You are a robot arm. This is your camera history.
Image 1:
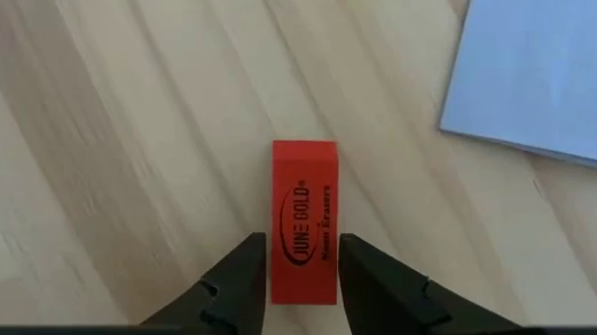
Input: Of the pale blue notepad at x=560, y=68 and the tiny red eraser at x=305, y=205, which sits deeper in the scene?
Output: The pale blue notepad.
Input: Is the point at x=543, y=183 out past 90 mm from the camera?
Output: Yes.
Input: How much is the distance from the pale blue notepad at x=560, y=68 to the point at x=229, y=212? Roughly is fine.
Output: 125 mm.
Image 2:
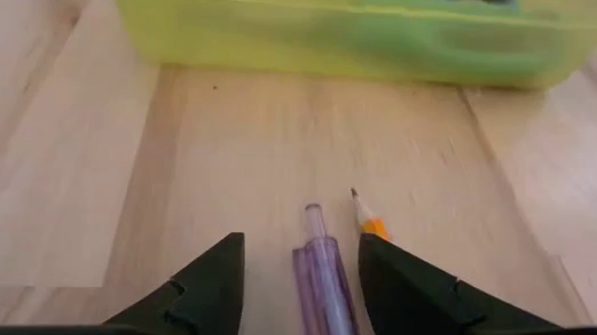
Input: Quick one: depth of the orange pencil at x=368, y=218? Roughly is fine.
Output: 123 mm.
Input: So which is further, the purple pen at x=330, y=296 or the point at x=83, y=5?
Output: The point at x=83, y=5.
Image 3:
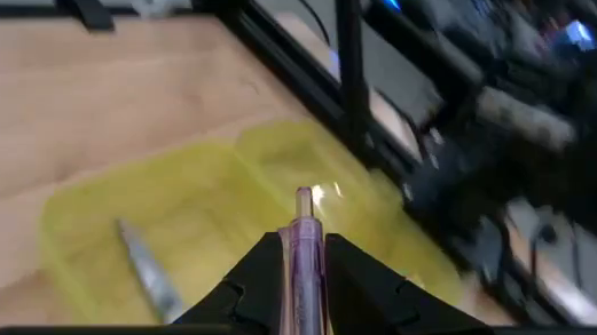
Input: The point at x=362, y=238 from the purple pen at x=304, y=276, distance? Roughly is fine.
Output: 244 mm.
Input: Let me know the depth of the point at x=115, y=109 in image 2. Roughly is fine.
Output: 142 mm.
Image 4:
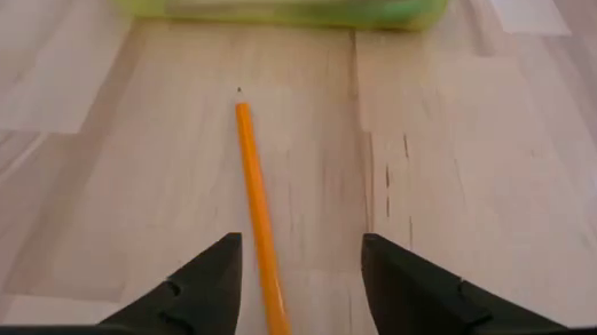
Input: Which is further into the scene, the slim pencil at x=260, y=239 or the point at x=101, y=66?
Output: The point at x=101, y=66.
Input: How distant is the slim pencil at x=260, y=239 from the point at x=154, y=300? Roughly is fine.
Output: 83 mm.
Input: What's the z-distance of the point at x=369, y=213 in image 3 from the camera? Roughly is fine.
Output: 360 mm.
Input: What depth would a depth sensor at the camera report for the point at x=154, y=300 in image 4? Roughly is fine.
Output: 63 mm.
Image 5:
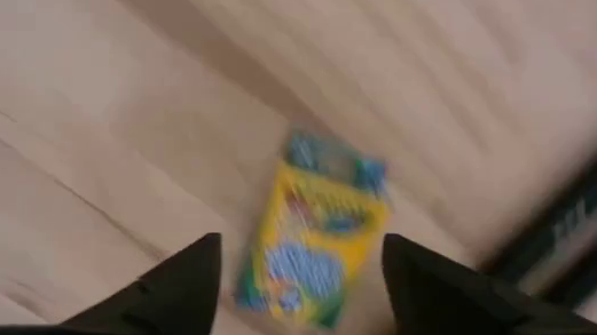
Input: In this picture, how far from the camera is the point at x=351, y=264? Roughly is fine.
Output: 248 mm.
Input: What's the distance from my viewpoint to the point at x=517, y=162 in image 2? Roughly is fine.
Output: 153 mm.
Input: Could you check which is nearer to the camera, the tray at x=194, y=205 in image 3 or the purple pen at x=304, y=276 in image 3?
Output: The purple pen.
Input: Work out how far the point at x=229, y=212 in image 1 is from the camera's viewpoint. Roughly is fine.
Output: 124 mm.
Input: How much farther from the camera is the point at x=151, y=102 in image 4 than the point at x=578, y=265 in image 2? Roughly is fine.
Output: 64 mm.
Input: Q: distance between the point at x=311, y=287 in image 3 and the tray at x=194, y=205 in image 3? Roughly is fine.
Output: 172 mm.
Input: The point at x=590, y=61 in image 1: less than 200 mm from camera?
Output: Yes.
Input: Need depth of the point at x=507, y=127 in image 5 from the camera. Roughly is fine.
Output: 276 mm.
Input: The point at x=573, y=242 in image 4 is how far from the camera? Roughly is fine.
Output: 158 mm.
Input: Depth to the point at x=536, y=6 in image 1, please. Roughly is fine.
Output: 138 mm.
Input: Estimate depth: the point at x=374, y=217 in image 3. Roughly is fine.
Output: 359 mm.
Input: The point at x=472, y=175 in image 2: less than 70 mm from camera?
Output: No.
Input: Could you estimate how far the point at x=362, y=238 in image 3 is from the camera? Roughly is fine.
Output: 332 mm.
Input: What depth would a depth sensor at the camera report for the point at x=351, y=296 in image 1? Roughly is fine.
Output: 93 mm.
